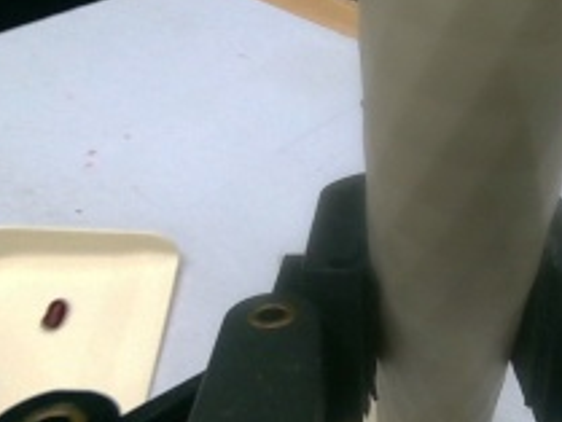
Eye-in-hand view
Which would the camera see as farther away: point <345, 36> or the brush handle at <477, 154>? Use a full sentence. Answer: When point <345, 36> and the brush handle at <477, 154> are compared by camera distance, the farther is point <345, 36>.
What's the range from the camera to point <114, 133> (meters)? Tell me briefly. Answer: Measured from the camera, point <114, 133> is 0.392m away.
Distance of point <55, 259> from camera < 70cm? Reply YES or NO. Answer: YES
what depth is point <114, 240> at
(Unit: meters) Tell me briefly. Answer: From the viewpoint of this photo, point <114, 240> is 0.306m away.
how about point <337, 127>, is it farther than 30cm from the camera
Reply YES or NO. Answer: YES
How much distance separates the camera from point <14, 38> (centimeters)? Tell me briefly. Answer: The estimated depth of point <14, 38> from the camera is 49.5cm.
